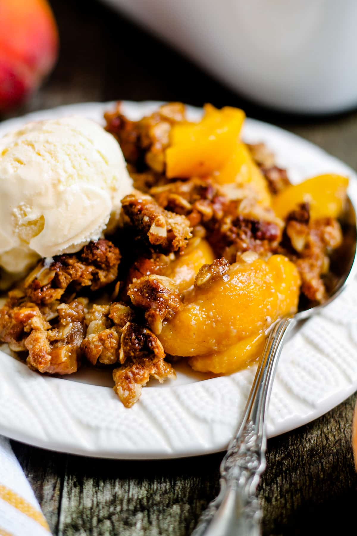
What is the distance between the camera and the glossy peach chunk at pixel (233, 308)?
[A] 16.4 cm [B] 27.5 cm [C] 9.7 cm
B
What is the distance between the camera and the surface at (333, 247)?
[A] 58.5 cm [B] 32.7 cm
B
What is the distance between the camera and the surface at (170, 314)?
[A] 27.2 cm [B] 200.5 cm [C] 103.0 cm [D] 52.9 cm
A
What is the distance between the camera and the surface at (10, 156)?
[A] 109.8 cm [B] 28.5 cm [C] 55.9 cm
B
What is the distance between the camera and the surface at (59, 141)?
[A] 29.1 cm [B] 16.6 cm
A
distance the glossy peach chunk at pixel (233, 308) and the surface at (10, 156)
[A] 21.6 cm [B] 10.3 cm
B
